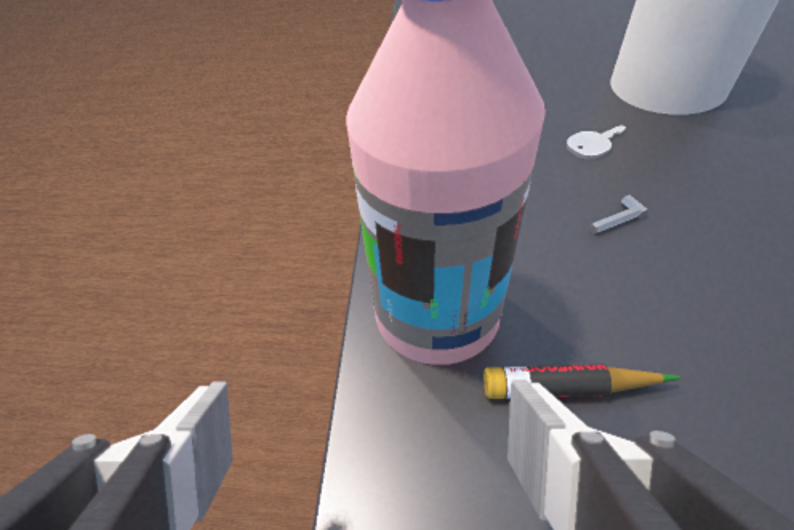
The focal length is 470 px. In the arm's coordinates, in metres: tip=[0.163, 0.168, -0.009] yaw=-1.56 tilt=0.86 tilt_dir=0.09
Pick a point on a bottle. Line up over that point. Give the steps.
Bottle: at (444, 175)
Spot straight below the gripper: (387, 496)
Offset right in the picture ≈ 0.030 m
Offset up in the picture ≈ 0.065 m
Picture right, in the arm's axes = (cos(yaw), sin(yaw)) = (cos(-1.56), sin(-1.56)) = (0.011, -1.000)
Picture up, in the arm's axes = (-sin(yaw), cos(yaw)) = (1.000, 0.011)
Move = offset right · picture right + offset up · picture up = 0.030 · (0.011, -1.000) + 0.065 · (1.000, 0.011) = (0.065, -0.029) m
Target = tip + move = (0.163, 0.168) + (0.065, -0.029) = (0.228, 0.139) m
Length of the move = √(0.065² + (-0.029)²) = 0.071 m
Lined up already (within 0.02 m)? 0.071 ≥ 0.02, so no
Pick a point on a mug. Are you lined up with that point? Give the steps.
Mug: at (687, 52)
Spot straight below the gripper: (387, 496)
Offset right in the picture ≈ 0.217 m
Offset up in the picture ≈ 0.265 m
Picture right, in the arm's axes = (cos(yaw), sin(yaw)) = (cos(-1.56), sin(-1.56)) = (0.011, -1.000)
Picture up, in the arm's axes = (-sin(yaw), cos(yaw)) = (1.000, 0.011)
Move = offset right · picture right + offset up · picture up = 0.217 · (0.011, -1.000) + 0.265 · (1.000, 0.011) = (0.267, -0.214) m
Target = tip + move = (0.163, 0.168) + (0.267, -0.214) = (0.430, -0.046) m
Length of the move = √(0.267² + (-0.214)²) = 0.342 m
Lined up (within 0.02 m)? 0.342 ≥ 0.02, so no
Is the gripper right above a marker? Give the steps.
Marker: at (570, 380)
Spot straight below the gripper: (387, 496)
Offset right in the picture ≈ 0.088 m
Offset up in the picture ≈ 0.045 m
Picture right, in the arm's axes = (cos(yaw), sin(yaw)) = (cos(-1.56), sin(-1.56)) = (0.011, -1.000)
Picture up, in the arm's axes = (-sin(yaw), cos(yaw)) = (1.000, 0.011)
Move = offset right · picture right + offset up · picture up = 0.088 · (0.011, -1.000) + 0.045 · (1.000, 0.011) = (0.046, -0.088) m
Target = tip + move = (0.163, 0.168) + (0.046, -0.088) = (0.209, 0.080) m
Length of the move = √(0.046² + (-0.088)²) = 0.099 m
Lined up (within 0.02 m)? 0.099 ≥ 0.02, so no
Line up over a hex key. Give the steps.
Hex key: at (621, 216)
Spot straight below the gripper: (387, 496)
Offset right in the picture ≈ 0.150 m
Offset up in the picture ≈ 0.154 m
Picture right, in the arm's axes = (cos(yaw), sin(yaw)) = (cos(-1.56), sin(-1.56)) = (0.011, -1.000)
Picture up, in the arm's axes = (-sin(yaw), cos(yaw)) = (1.000, 0.011)
Move = offset right · picture right + offset up · picture up = 0.150 · (0.011, -1.000) + 0.154 · (1.000, 0.011) = (0.156, -0.148) m
Target = tip + move = (0.163, 0.168) + (0.156, -0.148) = (0.319, 0.020) m
Length of the move = √(0.156² + (-0.148)²) = 0.215 m
Lined up already (within 0.02 m)? 0.215 ≥ 0.02, so no
